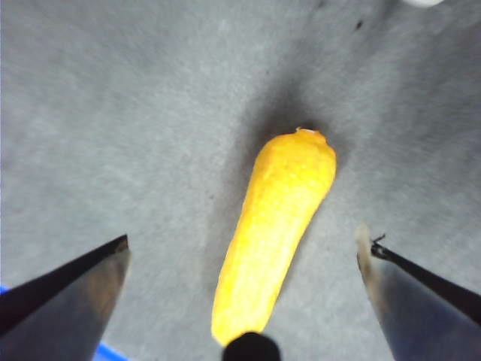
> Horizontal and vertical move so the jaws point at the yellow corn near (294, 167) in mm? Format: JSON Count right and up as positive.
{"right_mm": 24, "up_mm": 18}
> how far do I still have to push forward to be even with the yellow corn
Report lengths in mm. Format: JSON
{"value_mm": 42}
